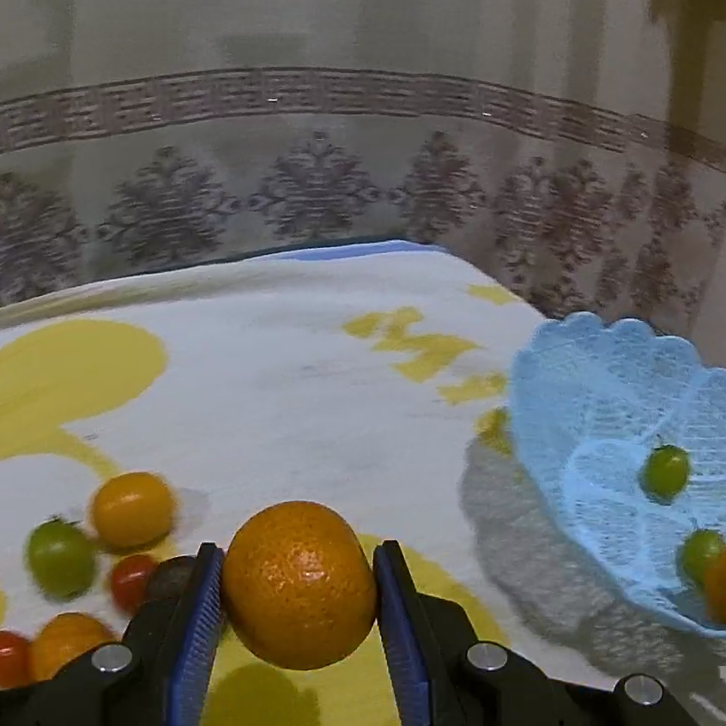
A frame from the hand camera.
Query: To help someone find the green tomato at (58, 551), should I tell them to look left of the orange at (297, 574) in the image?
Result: yes
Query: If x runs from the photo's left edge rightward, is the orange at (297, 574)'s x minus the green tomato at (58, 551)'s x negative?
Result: no
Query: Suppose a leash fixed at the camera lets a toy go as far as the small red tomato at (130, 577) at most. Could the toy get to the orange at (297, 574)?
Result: yes
